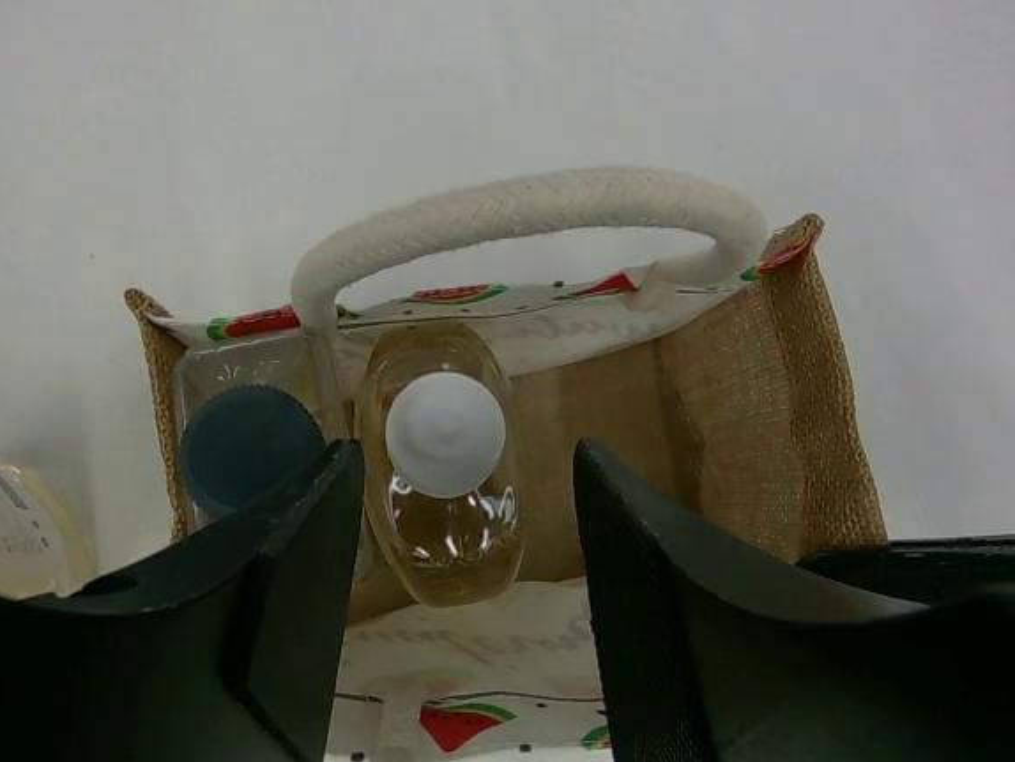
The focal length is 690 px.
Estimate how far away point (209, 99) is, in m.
0.401
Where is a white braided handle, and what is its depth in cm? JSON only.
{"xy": [552, 202], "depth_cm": 10.7}
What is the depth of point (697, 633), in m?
0.067
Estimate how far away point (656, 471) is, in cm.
35.0
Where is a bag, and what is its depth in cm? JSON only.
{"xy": [699, 365], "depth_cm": 30.4}
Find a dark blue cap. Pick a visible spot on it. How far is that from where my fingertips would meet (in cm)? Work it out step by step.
Where the fingertips would meet: at (462, 456), depth ~ 14.9 cm
Dark blue cap: at (250, 437), depth ~ 17.1 cm
Forward = object depth - fingertip depth = 17.1 - 14.9 = 2.2 cm
Right of the fingertips ~ -5.3 cm
Down from the fingertips ~ -0.2 cm
Distance = sqrt(forward**2 + right**2 + down**2) = sqrt(2.2**2 + (-5.3)**2 + (-0.2)**2) = 5.7 cm
